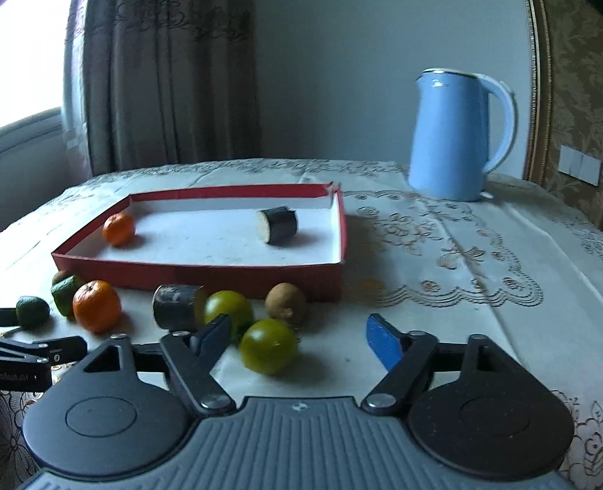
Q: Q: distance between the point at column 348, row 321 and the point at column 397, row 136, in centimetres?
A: 107.6 cm
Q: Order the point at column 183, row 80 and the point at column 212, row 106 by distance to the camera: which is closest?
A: the point at column 183, row 80
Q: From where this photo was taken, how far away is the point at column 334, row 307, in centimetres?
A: 21.5 cm
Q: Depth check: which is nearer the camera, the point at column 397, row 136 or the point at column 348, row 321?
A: the point at column 348, row 321
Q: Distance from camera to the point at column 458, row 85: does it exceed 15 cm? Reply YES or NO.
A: YES
